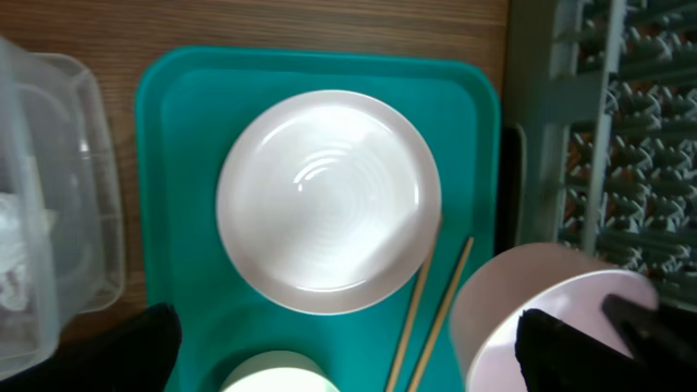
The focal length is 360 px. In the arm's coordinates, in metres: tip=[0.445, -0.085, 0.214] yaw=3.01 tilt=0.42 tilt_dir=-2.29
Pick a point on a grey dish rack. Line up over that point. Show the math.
Grey dish rack: at (601, 81)
Going straight down, the gripper lands at: (288, 210)
Error right in the image ≈ 0.212 m
Error up in the image ≈ 0.100 m
Image right, in the arm's axes = (cos(yaw), sin(yaw)) = (cos(3.01), sin(3.01)) = (-0.991, 0.131)
Image up, in the arm's axes = (-sin(yaw), cos(yaw)) = (-0.131, -0.991)
Move = error right * image right + error up * image up = 0.212 * (-0.991, 0.131) + 0.100 * (-0.131, -0.991) = (-0.223, -0.071) m
Target = tip + move = (0.445, -0.085) + (-0.223, -0.071) = (0.222, -0.156) m
Distance to move = sqrt((-0.223)^2 + (-0.071)^2) = 0.234 m
Lined up before moving (within 0.02 m)? 0.234 >= 0.02, so no
